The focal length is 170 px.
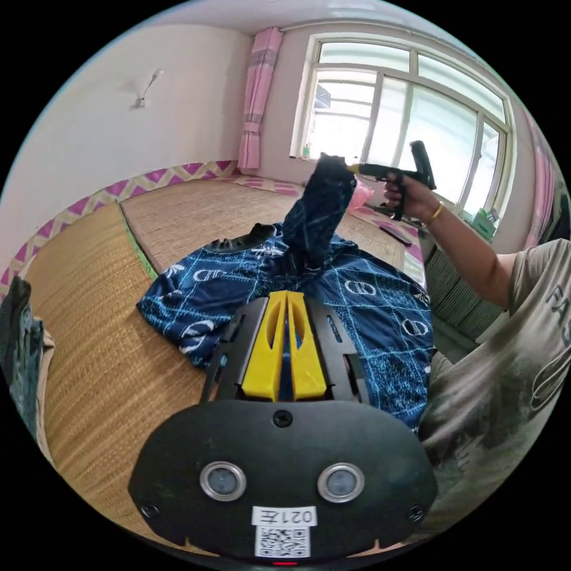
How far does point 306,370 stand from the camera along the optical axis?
0.069 m

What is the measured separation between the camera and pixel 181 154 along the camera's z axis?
1.191 m

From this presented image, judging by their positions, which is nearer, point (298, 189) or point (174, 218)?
point (174, 218)

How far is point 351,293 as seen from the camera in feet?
1.247

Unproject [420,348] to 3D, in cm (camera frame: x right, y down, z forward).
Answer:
(29.7, 12.9, 29.0)

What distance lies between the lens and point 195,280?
0.344 m

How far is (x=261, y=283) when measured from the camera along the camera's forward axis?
14.41 inches

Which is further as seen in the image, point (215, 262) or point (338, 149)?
point (338, 149)

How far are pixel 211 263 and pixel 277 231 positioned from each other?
0.256 metres

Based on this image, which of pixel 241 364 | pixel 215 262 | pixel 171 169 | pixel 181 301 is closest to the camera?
pixel 241 364

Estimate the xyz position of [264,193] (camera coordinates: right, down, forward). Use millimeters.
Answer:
(-161, -682, 1063)

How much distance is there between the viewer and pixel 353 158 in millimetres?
1306

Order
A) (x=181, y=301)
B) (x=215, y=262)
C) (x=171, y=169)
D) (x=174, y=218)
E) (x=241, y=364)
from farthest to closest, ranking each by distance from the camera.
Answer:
1. (x=171, y=169)
2. (x=174, y=218)
3. (x=215, y=262)
4. (x=181, y=301)
5. (x=241, y=364)

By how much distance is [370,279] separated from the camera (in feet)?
1.407

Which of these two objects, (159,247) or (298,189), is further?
(298,189)

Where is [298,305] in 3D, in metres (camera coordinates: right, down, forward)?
(0.008, 0.010, 0.110)

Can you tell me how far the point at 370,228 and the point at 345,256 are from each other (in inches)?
18.42

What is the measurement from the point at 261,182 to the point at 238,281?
4.999 ft

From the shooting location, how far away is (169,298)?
0.936ft

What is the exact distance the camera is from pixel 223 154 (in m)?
1.565

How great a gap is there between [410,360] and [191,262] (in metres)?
0.557

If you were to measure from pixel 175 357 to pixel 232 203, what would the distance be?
2.836 feet

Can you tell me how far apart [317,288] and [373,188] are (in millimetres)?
1456
